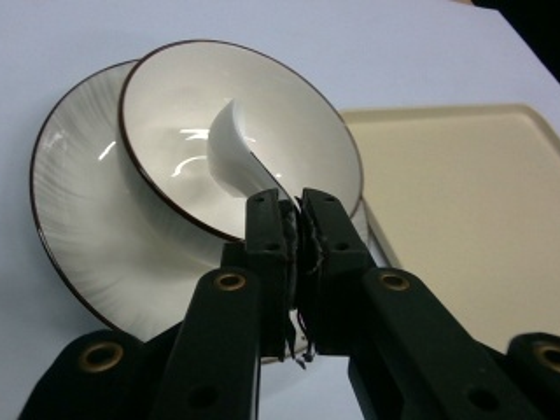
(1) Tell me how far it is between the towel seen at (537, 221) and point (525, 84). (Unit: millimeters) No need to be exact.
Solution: No towel in view, so I can't say.
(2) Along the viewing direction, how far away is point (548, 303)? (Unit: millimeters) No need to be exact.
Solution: Somewhere near 337 mm.
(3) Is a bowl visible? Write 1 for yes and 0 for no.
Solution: 1
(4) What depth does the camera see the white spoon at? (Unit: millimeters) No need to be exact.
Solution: Depth: 140 mm.
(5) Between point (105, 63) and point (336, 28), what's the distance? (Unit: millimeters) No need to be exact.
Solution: My estimate is 254 mm.
